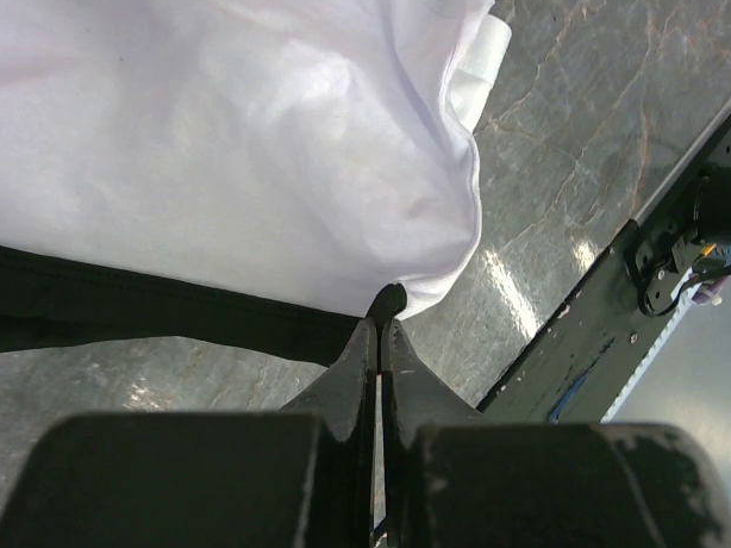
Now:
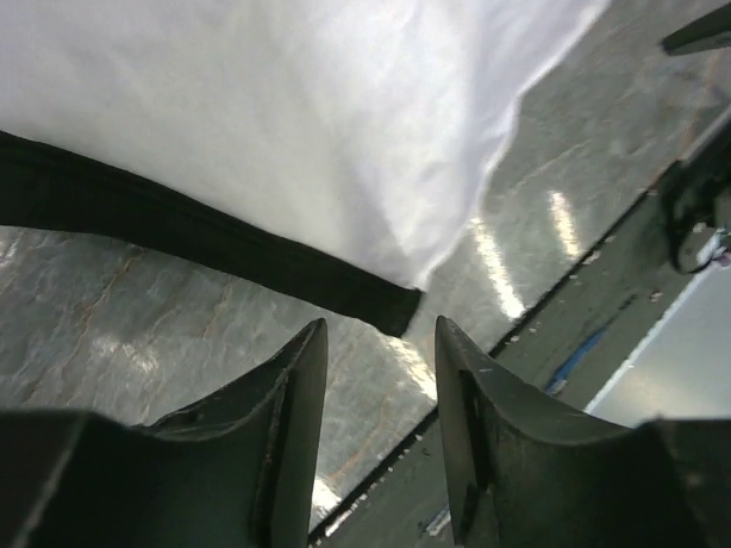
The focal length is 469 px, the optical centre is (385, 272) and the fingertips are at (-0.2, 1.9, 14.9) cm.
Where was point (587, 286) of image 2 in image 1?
[564, 336]
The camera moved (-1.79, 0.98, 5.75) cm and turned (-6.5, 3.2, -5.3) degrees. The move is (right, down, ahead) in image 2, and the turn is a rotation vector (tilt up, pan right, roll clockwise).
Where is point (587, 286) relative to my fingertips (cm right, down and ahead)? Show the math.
Same point in image 1: (564, 336)
Lens distortion: small
Without the rotation = (564, 336) rotated by (6.5, -3.2, 5.3) degrees = (529, 296)
Shift in x = 529 − 587 = -58 px
Pixels from centre = 529 − 385 = 144 px
Depth = (focal length × move right − pixels from centre × move ahead) ÷ shift = (469 × (-1.79) − 144 × 5.75) ÷ (-58) = (-839.51 − 828) ÷ (-58) = -1667.51 ÷ (-58) = 28.8 cm
Right of the camera = (x − centre x) × depth ÷ focal length = (587 − 385) × 28.8 ÷ 469 = 12.4 cm
Down from the camera = (y − centre y) × depth ÷ focal length = (286 − 272) × 28.8 ÷ 469 = 0.9 cm
Offset = (right, down, depth) − fingertips = (12.4, 0.9, 28.8) − (-0.2, 1.9, 14.9) = (12.6, -1.0, 13.9) cm
Between the fingers? no
